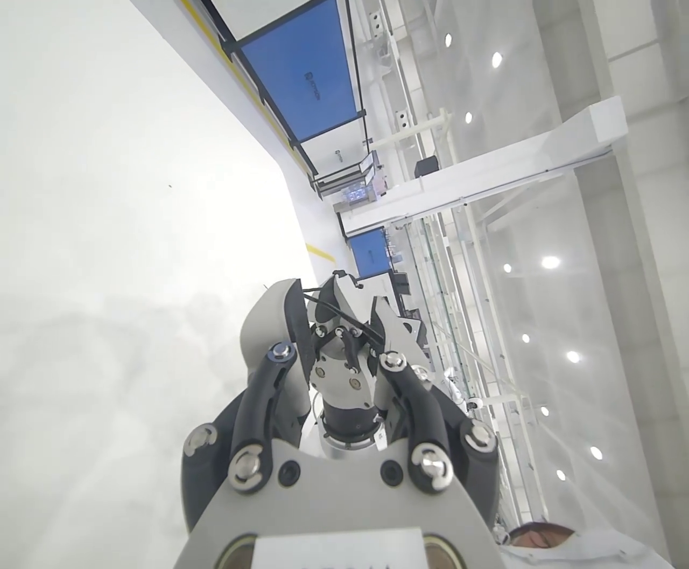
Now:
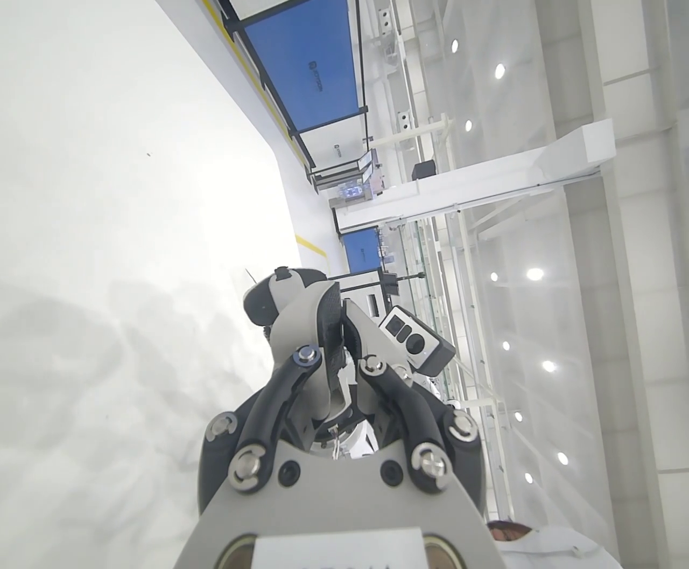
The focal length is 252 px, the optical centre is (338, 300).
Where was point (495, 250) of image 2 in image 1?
[506, 241]
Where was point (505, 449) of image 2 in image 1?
[532, 444]
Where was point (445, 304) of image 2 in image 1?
[458, 300]
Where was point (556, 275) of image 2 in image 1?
[574, 262]
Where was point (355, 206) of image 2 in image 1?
[360, 209]
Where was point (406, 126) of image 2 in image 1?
[404, 124]
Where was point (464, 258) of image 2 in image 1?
[474, 252]
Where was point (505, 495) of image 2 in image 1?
[537, 494]
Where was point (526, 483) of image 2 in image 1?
[558, 480]
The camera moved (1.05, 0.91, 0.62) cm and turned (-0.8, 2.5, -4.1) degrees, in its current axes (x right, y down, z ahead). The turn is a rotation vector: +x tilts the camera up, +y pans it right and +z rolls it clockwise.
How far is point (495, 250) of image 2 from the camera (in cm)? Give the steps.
Match in image 1: (506, 241)
Lens distortion: small
Corrected for the turn = (506, 241) rotated by (0.8, -2.5, 4.1) degrees = (495, 250)
Parallax in x = 495 − 495 = 0 px, too small to triangulate
Depth by eye ≈ 366.4 cm
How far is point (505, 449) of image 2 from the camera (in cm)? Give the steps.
Match in image 1: (532, 444)
Lens distortion: too large to triangulate
Depth by eye ≈ 419.3 cm
